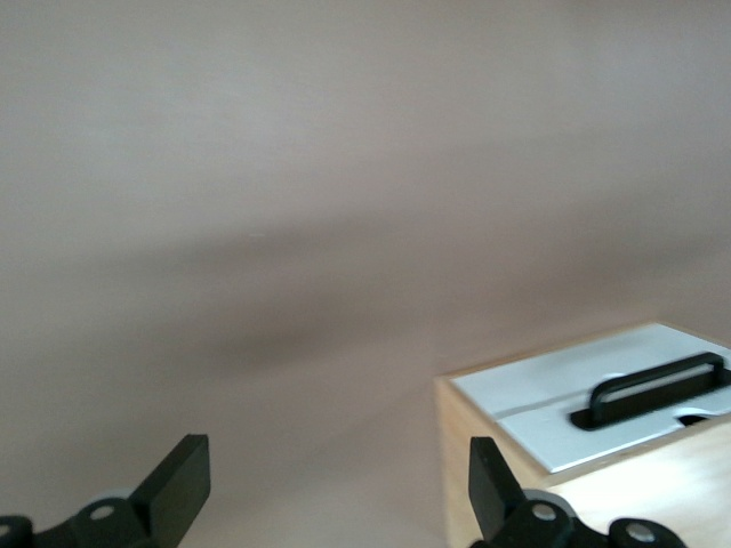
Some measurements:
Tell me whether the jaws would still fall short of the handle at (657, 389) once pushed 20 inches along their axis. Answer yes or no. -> no
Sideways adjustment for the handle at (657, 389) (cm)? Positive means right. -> +29.3
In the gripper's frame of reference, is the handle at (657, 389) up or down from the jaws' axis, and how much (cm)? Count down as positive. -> +7.0
